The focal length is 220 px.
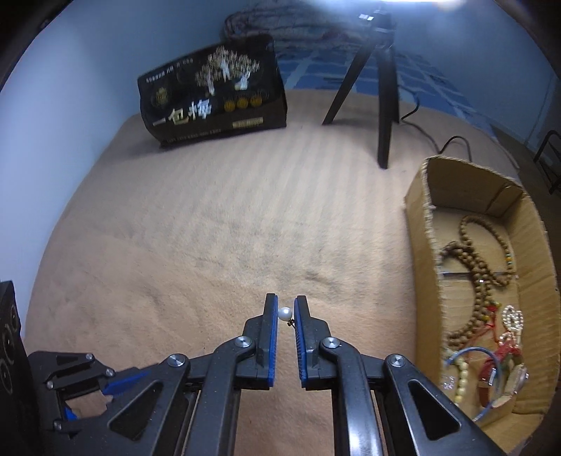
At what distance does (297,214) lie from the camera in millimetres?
215

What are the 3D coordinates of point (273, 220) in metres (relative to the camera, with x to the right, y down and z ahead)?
(-0.009, -0.023, 0.215)

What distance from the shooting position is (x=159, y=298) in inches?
7.46

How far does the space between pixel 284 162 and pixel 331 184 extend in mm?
68

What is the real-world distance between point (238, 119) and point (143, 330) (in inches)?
11.94

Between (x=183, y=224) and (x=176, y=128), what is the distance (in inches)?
7.25

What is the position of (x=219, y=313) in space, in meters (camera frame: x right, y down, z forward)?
(-0.055, 0.061, 0.176)

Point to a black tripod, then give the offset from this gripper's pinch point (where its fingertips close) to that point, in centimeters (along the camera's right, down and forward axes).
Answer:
(382, 88), offset (11.5, -21.7, 5.4)

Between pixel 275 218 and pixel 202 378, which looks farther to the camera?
pixel 275 218

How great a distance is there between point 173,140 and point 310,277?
0.325 metres

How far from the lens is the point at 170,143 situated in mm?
323

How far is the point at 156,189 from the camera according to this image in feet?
0.894

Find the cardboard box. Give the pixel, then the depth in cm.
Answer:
(421, 218), 13.6 cm

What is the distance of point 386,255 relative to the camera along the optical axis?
7.09 inches

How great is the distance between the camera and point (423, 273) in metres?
0.135

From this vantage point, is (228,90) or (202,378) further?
(228,90)

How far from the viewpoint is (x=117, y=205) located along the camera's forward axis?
275 millimetres

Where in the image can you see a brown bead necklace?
[473, 263]

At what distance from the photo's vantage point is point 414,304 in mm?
154

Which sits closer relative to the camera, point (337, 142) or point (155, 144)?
point (337, 142)
